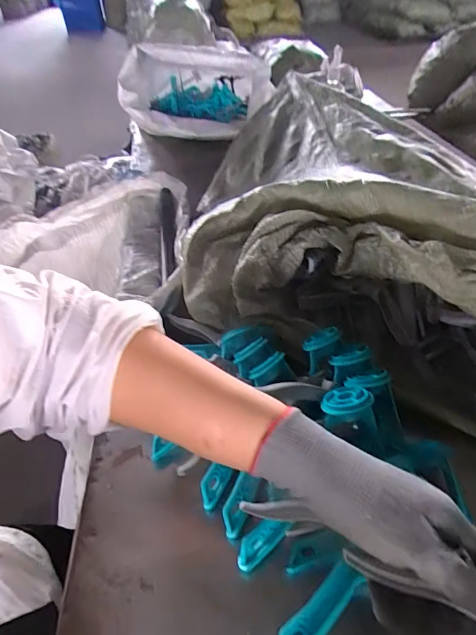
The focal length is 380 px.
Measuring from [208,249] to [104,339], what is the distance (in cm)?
25.5

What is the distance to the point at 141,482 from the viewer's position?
1.288 ft

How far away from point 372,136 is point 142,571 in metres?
0.650

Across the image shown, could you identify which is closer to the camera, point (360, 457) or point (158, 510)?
point (360, 457)

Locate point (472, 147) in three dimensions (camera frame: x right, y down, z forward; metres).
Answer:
(1.109, -0.800, 1.793)

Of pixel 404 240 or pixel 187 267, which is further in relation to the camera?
pixel 187 267

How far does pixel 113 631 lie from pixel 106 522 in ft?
0.274

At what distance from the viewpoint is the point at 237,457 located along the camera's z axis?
0.845 ft

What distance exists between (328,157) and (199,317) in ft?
1.158

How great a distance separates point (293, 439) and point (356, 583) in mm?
142

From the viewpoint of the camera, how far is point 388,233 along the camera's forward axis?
16.00 inches

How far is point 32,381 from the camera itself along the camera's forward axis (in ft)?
0.806

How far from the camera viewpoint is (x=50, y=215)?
2.489ft

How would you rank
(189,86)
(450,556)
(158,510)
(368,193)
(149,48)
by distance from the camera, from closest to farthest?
(450,556)
(158,510)
(368,193)
(149,48)
(189,86)

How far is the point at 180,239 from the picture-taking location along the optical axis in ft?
2.023

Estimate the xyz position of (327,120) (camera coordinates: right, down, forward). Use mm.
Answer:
(164, -362, 697)

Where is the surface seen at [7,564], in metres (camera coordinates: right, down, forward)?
(-0.204, 0.218, 0.336)

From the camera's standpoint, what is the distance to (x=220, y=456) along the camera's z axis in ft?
0.870

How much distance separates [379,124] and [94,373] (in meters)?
0.613

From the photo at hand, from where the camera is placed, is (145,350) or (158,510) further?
(158,510)

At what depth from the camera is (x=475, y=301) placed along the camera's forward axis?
0.354 m

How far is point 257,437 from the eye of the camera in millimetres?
245

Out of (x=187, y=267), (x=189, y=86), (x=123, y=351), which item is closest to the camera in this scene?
(x=123, y=351)
